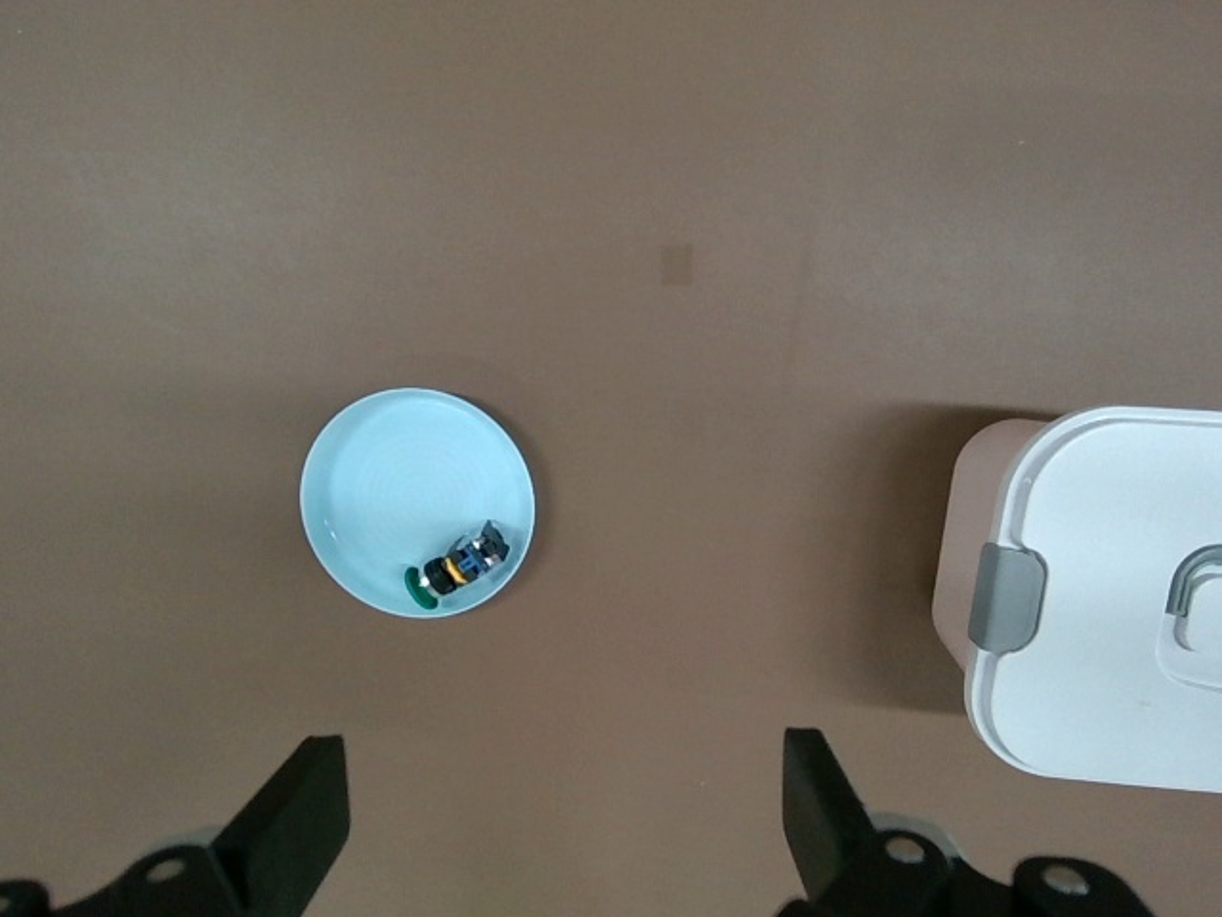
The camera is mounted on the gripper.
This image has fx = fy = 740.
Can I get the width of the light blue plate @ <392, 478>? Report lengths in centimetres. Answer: Something like 18.6 centimetres.
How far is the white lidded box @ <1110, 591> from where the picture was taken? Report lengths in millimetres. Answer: That's 432 millimetres.
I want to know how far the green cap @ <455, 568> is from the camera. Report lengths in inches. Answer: 22.4 inches, roughly.
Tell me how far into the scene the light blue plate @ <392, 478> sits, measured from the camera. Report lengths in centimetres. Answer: That's 59.2 centimetres.
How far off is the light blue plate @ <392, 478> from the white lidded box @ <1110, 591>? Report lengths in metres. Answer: Just about 0.501 metres.
